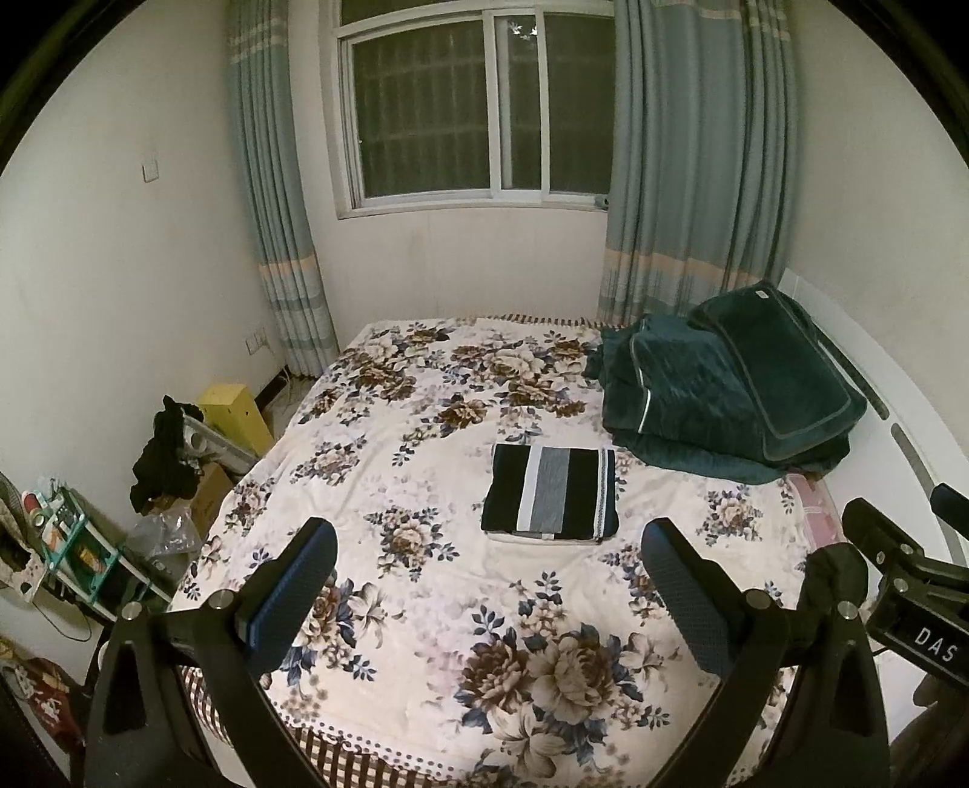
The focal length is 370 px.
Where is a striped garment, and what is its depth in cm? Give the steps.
Location: (546, 491)
Endpoints: (489, 489), (614, 496)
Apparent size = sqrt((614 - 489)**2 + (496 - 489)**2) = 125 px
Actual size ~ 27.8 cm
Depth = focal length * actual size / apparent size = 370 * 27.8 / 125 = 82.3 cm
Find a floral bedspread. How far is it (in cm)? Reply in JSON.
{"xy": [462, 655], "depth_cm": 58.9}
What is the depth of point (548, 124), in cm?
127.7
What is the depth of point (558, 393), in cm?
116.5
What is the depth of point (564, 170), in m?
1.401
